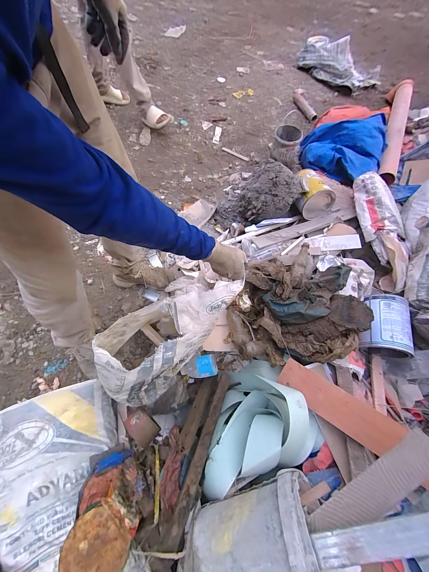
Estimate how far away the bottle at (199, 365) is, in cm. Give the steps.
Edge pixels: (180, 371), (216, 363)
Actual span ~ 13.4 cm
Apparent span = sqrt((216 - 180)**2 + (371 - 363)**2) = 37 px
Focal length ~ 220 px
Distance from the camera = focal length * actual span / apparent span = 220 * 13.4 / 37 = 79.7 cm
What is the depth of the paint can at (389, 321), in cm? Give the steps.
Edge pixels: (386, 294), (386, 356)
Actual span ~ 23.8 cm
Apparent span = 356 - 294 = 62 px
Distance from the camera = focal length * actual span / apparent span = 220 * 23.8 / 62 = 84.5 cm
